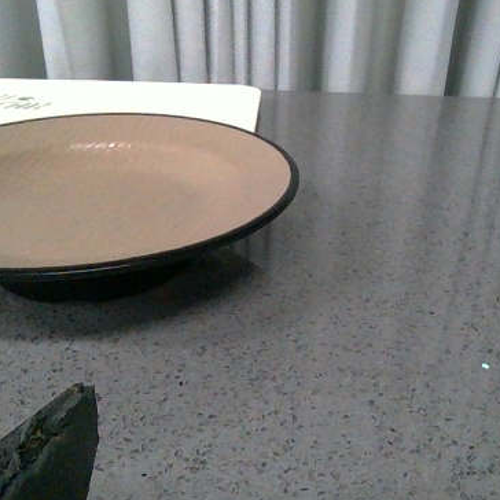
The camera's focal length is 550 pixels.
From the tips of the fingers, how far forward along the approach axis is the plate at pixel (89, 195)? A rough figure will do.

234 mm

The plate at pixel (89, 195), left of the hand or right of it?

Left

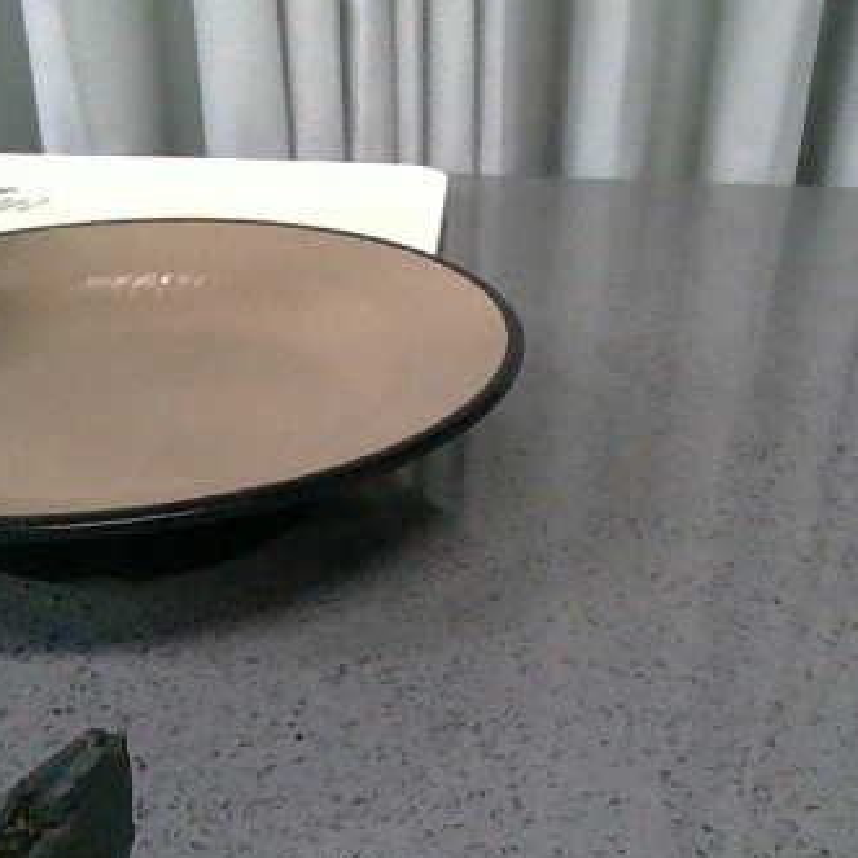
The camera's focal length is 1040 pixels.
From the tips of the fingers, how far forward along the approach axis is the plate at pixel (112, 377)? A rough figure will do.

230 mm

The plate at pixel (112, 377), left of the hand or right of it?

Left

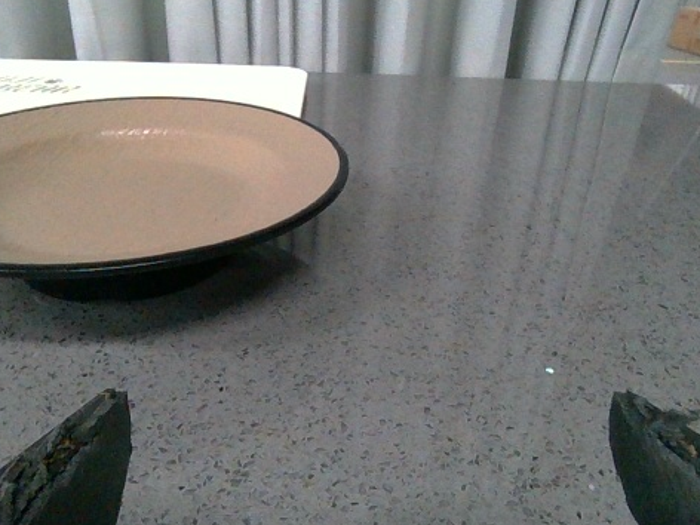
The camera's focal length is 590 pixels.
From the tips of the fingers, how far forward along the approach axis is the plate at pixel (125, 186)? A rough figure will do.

234 mm

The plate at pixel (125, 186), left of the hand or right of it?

Left

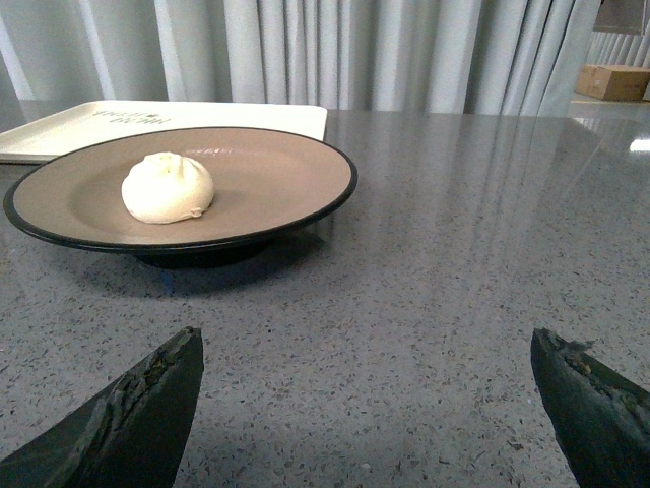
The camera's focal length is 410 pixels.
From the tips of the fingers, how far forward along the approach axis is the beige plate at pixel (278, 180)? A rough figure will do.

236 mm

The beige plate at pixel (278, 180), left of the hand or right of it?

Left

